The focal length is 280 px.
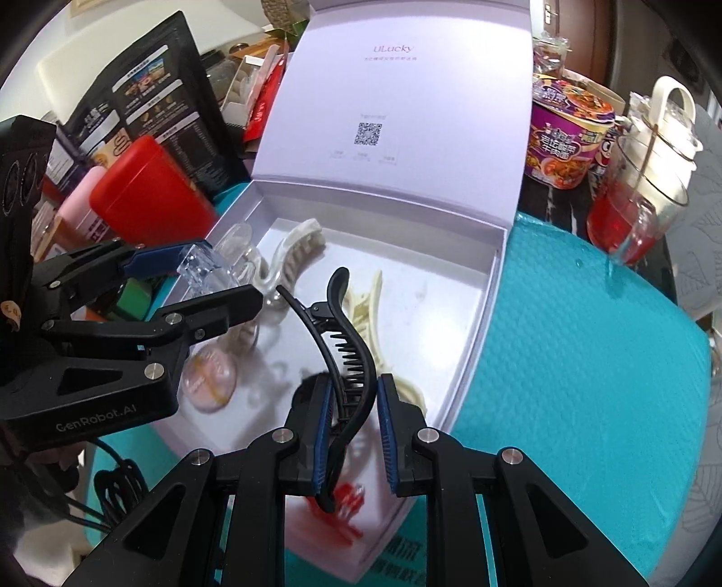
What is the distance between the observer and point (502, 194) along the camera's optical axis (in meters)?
0.147

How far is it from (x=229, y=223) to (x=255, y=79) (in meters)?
0.188

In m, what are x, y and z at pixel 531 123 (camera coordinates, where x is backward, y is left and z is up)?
(-0.191, -0.178, 0.185)

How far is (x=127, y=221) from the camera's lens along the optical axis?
0.199 metres

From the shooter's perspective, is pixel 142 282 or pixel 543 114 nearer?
pixel 543 114

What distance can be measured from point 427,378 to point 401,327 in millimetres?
42

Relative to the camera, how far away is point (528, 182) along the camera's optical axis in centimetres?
25.0

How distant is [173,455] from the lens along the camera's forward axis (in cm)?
19.1

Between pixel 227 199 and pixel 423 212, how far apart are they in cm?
26.5

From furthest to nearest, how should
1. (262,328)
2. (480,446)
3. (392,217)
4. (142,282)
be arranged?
(142,282), (262,328), (392,217), (480,446)

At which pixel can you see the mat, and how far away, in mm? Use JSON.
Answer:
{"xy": [587, 361], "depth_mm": 152}

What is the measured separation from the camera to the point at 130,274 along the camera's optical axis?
123mm

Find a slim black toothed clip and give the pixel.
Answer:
(348, 343)

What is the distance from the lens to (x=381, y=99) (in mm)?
166

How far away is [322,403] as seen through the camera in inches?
3.69

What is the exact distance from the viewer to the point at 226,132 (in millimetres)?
256

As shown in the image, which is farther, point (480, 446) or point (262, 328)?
point (262, 328)

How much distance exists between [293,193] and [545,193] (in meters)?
0.268

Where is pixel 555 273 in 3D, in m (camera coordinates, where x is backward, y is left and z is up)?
(-0.185, -0.165, 0.028)
